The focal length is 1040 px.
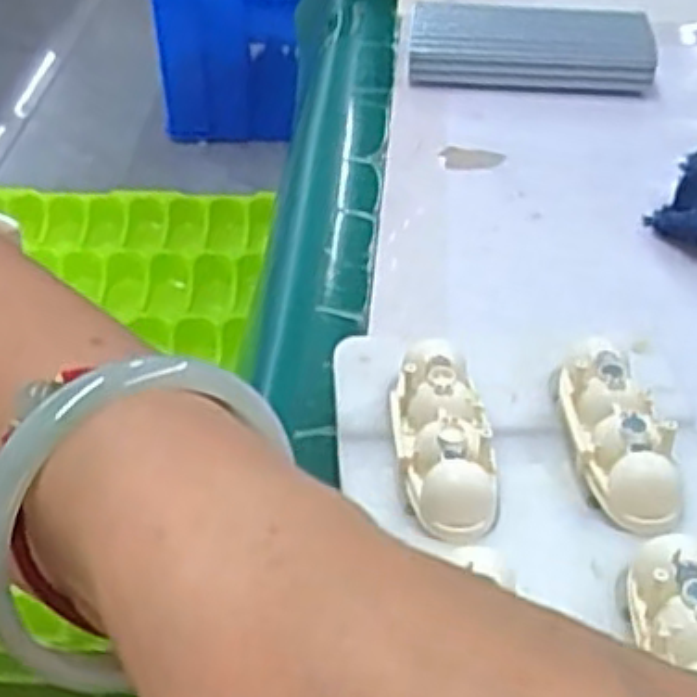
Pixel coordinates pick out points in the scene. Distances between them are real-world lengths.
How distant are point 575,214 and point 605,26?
0.482ft

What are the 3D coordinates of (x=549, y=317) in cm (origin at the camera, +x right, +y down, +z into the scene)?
(7.3, -1.2, 37.8)

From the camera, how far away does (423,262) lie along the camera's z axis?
38.5 centimetres

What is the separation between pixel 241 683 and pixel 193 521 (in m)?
0.027

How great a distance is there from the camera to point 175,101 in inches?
91.99

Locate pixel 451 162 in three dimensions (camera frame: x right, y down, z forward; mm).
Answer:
(44, -80, 440)

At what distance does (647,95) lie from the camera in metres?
0.489

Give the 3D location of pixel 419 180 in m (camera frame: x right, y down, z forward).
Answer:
(0.030, -0.070, 0.430)

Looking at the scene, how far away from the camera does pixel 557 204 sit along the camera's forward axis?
41.1cm

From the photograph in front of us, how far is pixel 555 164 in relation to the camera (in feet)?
1.436

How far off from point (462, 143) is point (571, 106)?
2.78 inches

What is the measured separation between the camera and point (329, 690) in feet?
0.366

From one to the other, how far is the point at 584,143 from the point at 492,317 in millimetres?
120

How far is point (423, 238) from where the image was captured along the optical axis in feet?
1.288

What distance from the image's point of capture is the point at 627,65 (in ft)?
1.592

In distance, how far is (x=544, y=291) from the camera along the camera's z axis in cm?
38.2

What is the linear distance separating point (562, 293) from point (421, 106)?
5.95 inches
